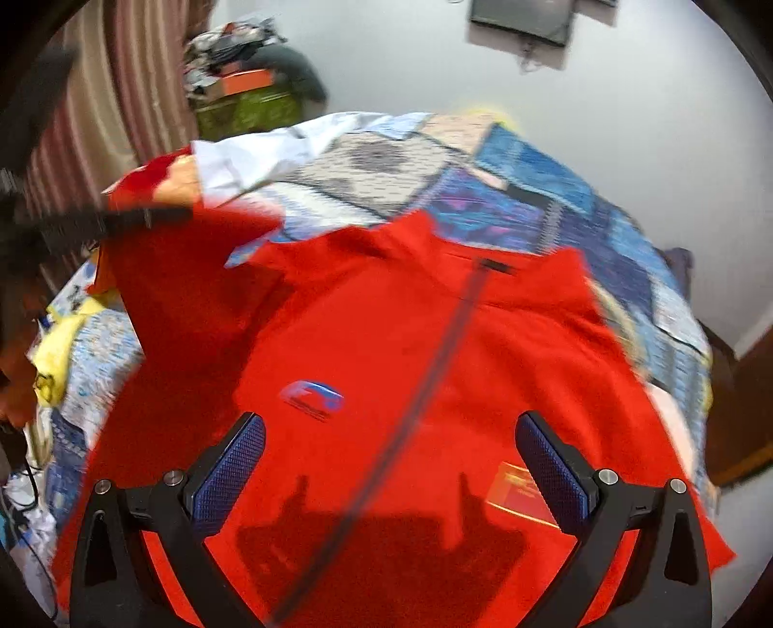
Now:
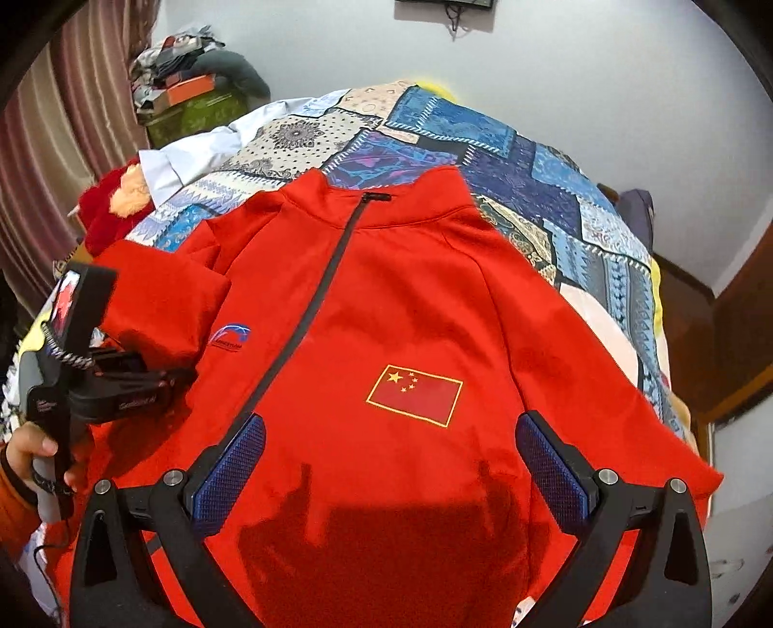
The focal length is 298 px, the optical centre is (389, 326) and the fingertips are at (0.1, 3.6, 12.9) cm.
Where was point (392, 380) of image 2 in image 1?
[507, 480]
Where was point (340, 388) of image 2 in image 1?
[456, 482]
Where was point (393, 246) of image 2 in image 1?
[516, 332]
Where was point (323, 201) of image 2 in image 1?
[432, 256]
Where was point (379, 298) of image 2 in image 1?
[501, 389]
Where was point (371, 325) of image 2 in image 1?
[491, 418]
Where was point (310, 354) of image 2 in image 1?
[428, 443]
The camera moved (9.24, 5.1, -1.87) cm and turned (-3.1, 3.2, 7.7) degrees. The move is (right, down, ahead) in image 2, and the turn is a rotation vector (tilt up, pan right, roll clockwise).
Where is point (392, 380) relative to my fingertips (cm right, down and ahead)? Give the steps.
Match in image 1: (507, 480)
Lens distortion: too large to triangulate
Depth by eye ≈ 21.2 cm
Right of the camera ≈ 0.2 cm
Down from the camera ≈ 4.0 cm
From the fingertips = (right, down, depth) - fingertips = (0.2, 4.0, 21.2) - (0.1, 3.6, 12.9) = (0.1, 0.4, 8.3) cm
Would the fingertips close on that exact spot? no
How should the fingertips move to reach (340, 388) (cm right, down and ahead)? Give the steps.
Match in image 1: (456, 482)
Lens distortion: too large to triangulate
Depth by eye ≈ 21.1 cm
Right of the camera ≈ -3.6 cm
Down from the camera ≈ 4.5 cm
From the fingertips = (right, down, depth) - fingertips = (-3.6, 4.5, 21.1) - (0.1, 3.6, 12.9) = (-3.7, 0.9, 8.2) cm
Would the fingertips close on that exact spot? no
